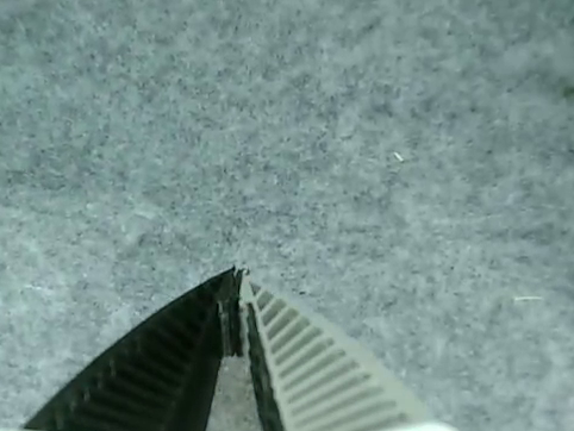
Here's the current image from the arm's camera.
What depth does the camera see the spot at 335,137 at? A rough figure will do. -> That's 5 inches.
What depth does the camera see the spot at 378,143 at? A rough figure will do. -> That's 5 inches.
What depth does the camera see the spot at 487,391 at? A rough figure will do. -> That's 6 inches.
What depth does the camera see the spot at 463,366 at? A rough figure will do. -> That's 6 inches.
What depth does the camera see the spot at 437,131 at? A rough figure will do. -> That's 5 inches.
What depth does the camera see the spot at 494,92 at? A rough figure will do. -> That's 5 inches.
